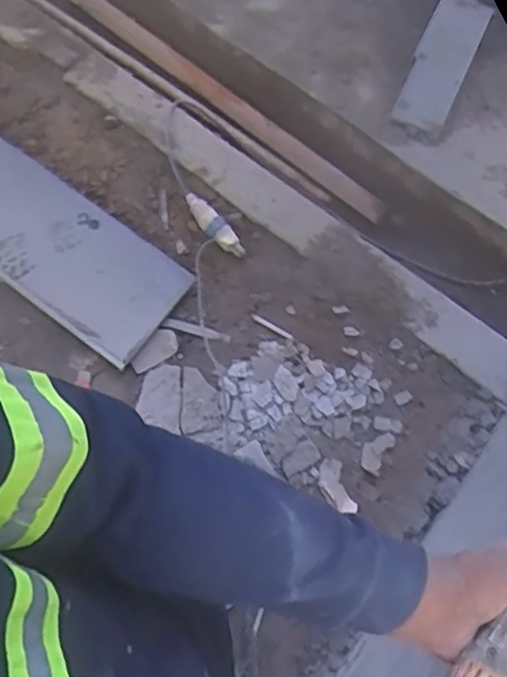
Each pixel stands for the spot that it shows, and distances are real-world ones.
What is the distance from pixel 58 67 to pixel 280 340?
3.110 feet

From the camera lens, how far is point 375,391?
1.413 m

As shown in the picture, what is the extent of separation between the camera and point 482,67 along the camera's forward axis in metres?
1.636

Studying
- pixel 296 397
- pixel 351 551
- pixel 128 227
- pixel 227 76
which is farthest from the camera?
pixel 227 76

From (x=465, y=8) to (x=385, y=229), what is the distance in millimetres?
658

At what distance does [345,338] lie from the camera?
145.4 cm

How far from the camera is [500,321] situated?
1734mm

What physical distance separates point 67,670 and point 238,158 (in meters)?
1.473

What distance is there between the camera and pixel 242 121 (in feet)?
6.082

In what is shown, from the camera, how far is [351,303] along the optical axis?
1461 millimetres

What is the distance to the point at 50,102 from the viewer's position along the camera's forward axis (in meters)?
1.684

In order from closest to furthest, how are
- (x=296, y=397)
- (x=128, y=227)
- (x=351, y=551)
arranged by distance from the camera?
(x=351, y=551), (x=296, y=397), (x=128, y=227)

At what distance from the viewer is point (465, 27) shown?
1.708m

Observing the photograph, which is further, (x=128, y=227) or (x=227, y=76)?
(x=227, y=76)

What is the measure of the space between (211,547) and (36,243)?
4.018 feet

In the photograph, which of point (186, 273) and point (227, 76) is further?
point (227, 76)

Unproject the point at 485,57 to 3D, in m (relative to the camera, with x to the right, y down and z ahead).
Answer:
(0.612, -0.741, 1.661)

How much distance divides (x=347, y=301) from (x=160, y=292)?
0.433 metres

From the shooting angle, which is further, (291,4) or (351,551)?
(291,4)

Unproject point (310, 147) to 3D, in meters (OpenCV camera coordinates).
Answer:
(0.164, -0.552, 1.812)

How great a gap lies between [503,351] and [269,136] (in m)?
0.891

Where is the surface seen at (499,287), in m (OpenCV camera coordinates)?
(0.660, -0.136, 1.703)

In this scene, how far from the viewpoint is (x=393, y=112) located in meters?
1.595
